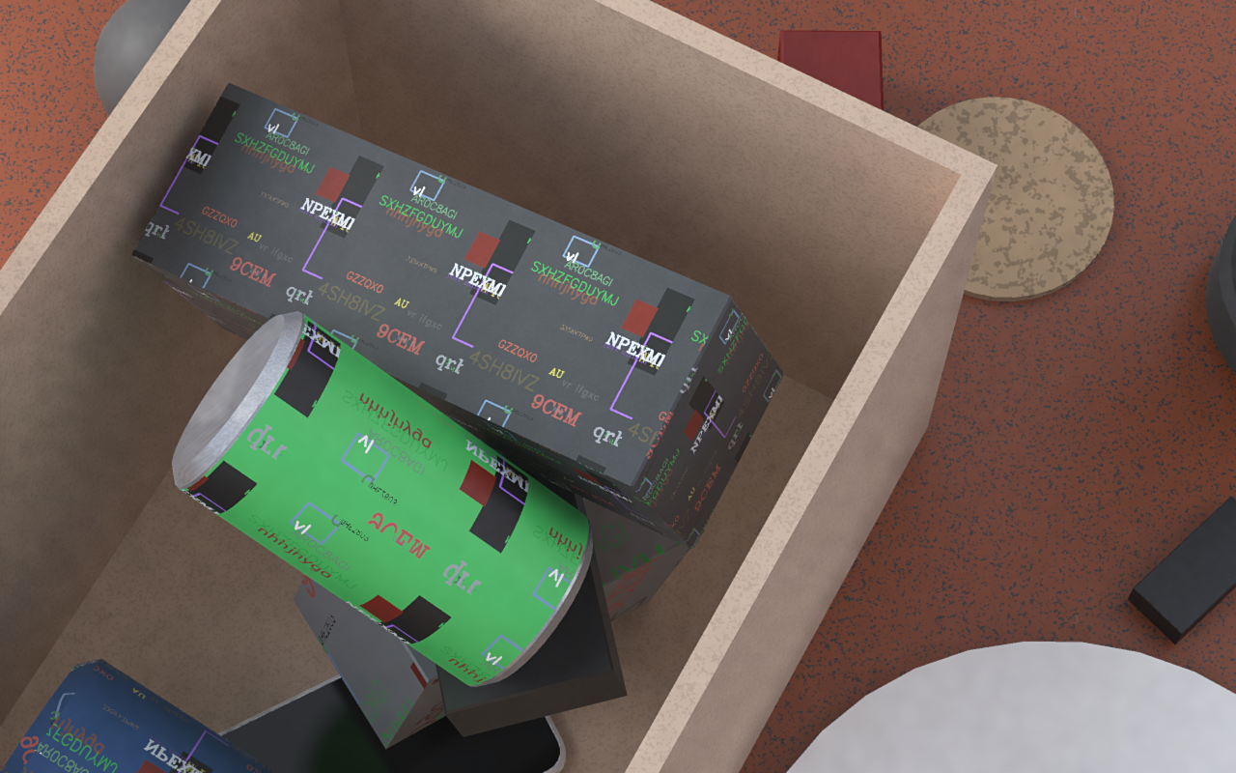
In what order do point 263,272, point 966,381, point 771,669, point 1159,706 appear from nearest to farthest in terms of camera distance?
1. point 263,272
2. point 771,669
3. point 1159,706
4. point 966,381

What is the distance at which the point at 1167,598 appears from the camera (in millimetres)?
1047

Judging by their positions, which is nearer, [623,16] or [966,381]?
[623,16]

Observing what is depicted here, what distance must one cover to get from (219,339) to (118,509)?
76 millimetres

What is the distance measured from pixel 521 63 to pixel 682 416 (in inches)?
7.23

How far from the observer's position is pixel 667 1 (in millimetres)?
1167

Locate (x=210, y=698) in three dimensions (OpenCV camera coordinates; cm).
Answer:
(-15.4, 11.8, 104.4)

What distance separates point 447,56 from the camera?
3.299 feet

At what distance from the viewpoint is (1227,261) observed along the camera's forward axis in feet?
3.548

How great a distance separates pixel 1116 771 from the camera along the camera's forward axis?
1029 millimetres

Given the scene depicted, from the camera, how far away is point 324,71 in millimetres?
1033

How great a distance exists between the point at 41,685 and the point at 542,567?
0.278 meters

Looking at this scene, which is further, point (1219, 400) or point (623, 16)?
point (1219, 400)

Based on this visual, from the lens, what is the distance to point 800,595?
94.6cm

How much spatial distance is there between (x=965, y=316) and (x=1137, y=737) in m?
0.186

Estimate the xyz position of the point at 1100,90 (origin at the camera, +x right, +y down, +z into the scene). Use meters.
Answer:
(0.201, -0.123, 1.150)

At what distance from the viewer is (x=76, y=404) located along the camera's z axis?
0.960m
